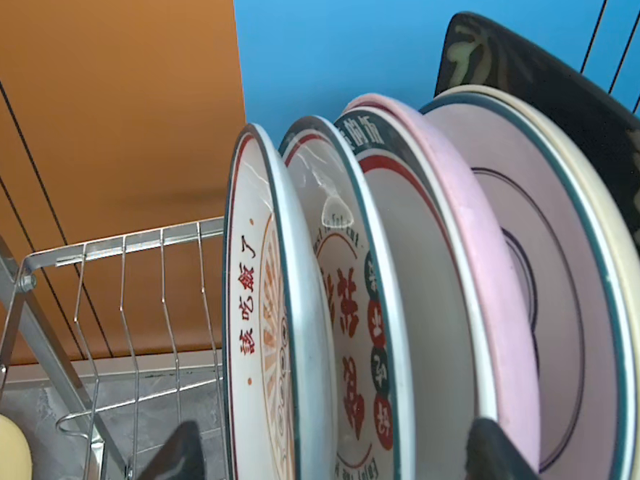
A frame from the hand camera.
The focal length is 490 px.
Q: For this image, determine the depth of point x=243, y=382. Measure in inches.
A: 11.5 in.
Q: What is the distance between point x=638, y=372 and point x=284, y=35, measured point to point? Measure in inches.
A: 13.5 in.
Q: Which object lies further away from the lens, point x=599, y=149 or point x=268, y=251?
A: Point x=268, y=251.
